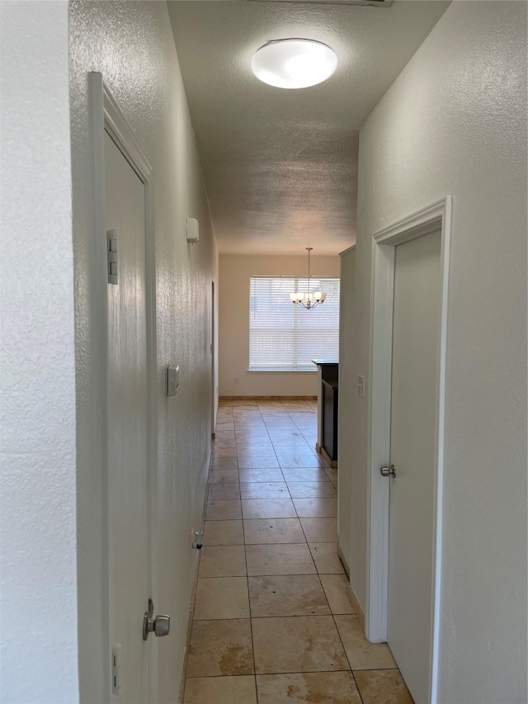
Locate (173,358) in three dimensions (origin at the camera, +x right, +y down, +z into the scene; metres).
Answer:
(-0.34, 0.02, 1.75)

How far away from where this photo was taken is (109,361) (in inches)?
30.9

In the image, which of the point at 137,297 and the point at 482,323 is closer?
the point at 137,297

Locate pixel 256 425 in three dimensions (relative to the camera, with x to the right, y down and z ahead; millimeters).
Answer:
(-104, 1090, 6930)

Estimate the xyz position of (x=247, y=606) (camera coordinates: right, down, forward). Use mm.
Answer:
(-91, 1433, 2633)

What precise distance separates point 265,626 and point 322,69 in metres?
2.61

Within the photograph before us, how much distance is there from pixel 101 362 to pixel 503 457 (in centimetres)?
100

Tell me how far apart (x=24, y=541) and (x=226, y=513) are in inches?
133

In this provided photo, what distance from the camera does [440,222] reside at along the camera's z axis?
5.50ft

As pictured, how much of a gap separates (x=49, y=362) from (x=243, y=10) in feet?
4.82

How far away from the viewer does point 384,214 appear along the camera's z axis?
2.18 metres

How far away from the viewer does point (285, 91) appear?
2100 mm

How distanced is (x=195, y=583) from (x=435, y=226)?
7.75 ft

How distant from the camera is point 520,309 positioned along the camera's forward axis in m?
1.11

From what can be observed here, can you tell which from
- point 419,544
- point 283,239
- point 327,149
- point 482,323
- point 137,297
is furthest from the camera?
point 283,239

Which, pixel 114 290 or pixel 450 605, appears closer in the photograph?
pixel 114 290

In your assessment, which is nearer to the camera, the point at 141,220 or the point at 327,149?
the point at 141,220

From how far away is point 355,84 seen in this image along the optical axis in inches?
80.3

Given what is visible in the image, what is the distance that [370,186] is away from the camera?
2393mm

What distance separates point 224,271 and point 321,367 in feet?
12.1

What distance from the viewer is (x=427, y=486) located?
186 cm

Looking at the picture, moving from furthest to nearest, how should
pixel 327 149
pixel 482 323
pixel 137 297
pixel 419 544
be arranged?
1. pixel 327 149
2. pixel 419 544
3. pixel 482 323
4. pixel 137 297

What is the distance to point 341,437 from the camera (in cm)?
314
